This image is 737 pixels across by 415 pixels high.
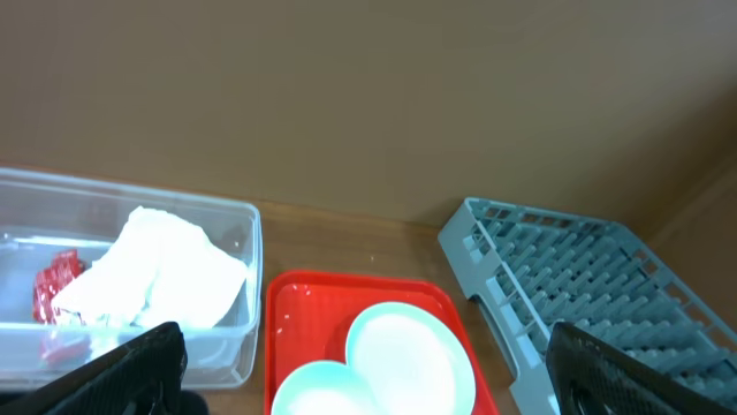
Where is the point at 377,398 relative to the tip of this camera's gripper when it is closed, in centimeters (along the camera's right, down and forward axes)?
(1.1, 19.7, 35.8)

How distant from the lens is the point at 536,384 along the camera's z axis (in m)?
0.50

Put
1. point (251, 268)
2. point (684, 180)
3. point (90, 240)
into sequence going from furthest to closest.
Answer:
point (684, 180)
point (90, 240)
point (251, 268)

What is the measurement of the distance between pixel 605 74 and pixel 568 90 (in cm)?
6.1

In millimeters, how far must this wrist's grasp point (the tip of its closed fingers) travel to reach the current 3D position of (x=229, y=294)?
412

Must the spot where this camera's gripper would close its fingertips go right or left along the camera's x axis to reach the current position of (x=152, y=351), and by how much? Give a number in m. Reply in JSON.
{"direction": "left", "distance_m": 0.047}

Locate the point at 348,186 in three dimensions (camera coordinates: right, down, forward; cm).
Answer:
(-3.6, -4.0, 66.2)

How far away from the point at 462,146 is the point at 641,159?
0.40m

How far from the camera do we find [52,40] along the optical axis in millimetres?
437

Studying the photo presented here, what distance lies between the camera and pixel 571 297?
0.73 m

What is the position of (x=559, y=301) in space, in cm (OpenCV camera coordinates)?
(33.8, 16.5, 66.0)

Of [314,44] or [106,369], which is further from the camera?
[314,44]

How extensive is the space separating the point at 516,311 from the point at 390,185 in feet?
0.96

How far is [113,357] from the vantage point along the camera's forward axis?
7.2cm

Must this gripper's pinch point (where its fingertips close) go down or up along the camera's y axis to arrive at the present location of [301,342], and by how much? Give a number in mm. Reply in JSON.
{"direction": "down", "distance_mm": 138}

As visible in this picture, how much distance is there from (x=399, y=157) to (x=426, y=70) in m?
0.15

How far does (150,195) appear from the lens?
448 millimetres

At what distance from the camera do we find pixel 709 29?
22.32 inches

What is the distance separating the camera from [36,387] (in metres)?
0.35

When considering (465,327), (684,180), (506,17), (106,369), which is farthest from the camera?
(684,180)

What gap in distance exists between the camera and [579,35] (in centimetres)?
53.9

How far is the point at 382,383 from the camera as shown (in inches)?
18.51

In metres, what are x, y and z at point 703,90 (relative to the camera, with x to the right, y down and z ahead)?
(0.583, -0.206, 0.645)

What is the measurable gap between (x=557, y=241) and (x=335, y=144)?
55.1 centimetres

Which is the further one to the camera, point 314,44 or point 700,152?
point 700,152

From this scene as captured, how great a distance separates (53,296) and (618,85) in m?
0.83

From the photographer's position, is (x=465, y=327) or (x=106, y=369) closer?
(x=106, y=369)
